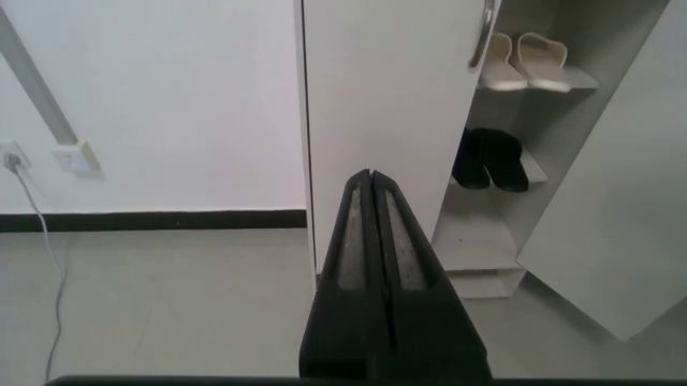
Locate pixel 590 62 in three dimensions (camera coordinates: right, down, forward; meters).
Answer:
(0.485, -0.264, 0.678)

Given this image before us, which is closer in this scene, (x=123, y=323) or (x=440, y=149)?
(x=440, y=149)

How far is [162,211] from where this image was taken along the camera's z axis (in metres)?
1.103

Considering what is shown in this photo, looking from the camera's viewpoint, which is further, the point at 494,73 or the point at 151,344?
the point at 151,344

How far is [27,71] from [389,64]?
2.721 feet

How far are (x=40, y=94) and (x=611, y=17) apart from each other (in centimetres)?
121.7

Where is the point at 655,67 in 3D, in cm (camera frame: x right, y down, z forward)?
(49.5, -20.8, 55.1)

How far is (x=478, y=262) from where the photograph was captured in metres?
0.930

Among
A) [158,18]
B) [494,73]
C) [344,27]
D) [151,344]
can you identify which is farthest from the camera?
[151,344]

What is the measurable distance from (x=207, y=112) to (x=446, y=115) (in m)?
0.602

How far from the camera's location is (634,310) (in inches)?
28.19

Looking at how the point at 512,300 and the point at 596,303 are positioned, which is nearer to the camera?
the point at 596,303

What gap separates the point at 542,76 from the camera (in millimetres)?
613

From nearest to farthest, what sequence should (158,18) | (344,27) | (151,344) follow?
(344,27) → (158,18) → (151,344)

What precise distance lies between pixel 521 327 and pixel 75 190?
1.343 m

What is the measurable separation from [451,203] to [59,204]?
119.0cm

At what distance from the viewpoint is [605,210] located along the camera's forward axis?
27.22 inches

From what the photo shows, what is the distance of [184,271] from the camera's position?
1049 millimetres

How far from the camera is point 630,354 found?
3.059 feet

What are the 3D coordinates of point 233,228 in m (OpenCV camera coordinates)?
(-0.357, 0.101, 1.157)

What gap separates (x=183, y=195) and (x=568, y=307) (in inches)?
46.88

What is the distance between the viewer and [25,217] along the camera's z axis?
108.9 centimetres

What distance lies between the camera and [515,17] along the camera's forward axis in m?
0.789
